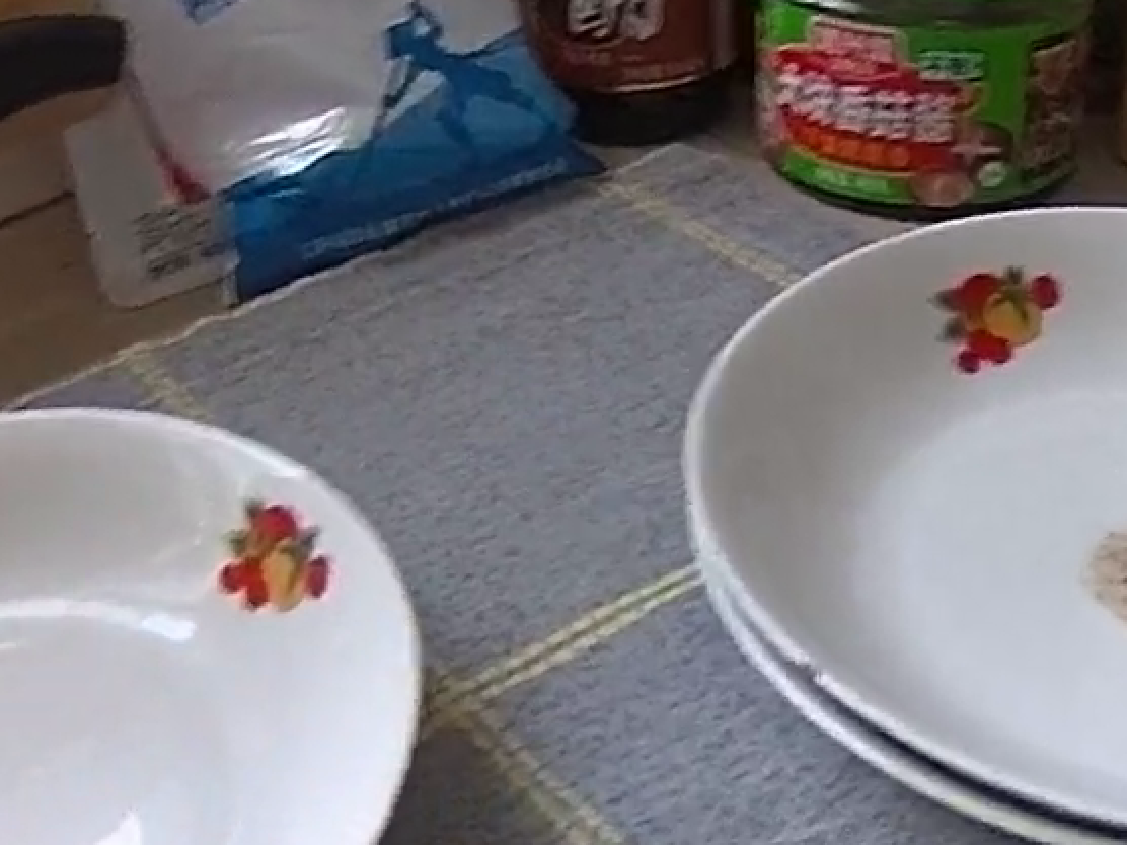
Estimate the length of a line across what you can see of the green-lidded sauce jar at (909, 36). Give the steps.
True size ≈ 9.5 cm
Edges: (753, 11), (1087, 66)
Apparent size = √((1087 − 753)² + (66 − 11)²) = 338 px
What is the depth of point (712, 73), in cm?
45.3
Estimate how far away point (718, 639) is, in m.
0.281
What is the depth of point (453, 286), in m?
0.383
